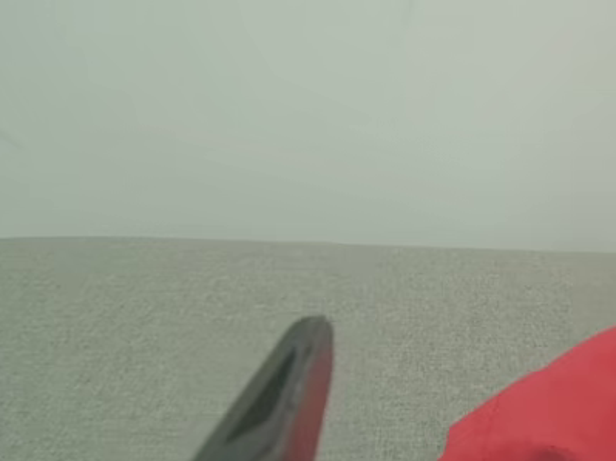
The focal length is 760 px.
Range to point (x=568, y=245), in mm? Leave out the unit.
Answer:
609
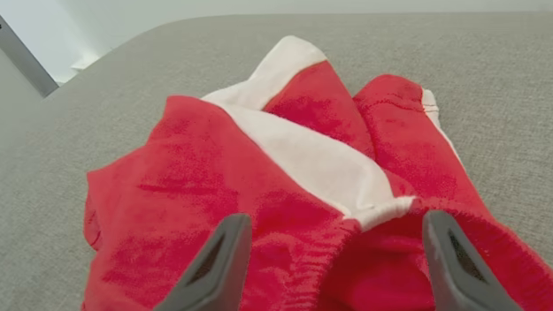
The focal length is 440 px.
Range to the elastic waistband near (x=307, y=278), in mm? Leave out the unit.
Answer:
124
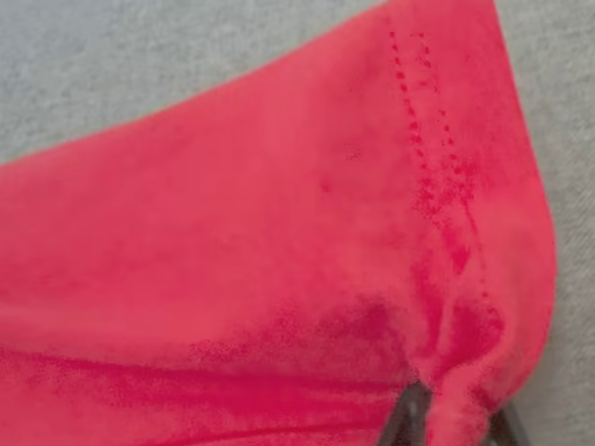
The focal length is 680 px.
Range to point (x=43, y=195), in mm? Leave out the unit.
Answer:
160
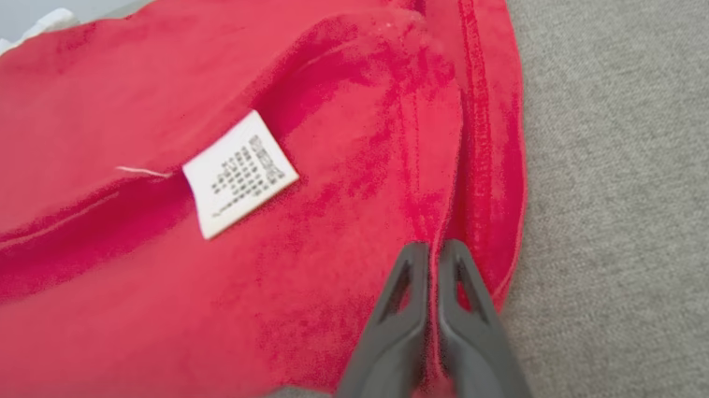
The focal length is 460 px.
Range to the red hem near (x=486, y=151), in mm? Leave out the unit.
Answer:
129
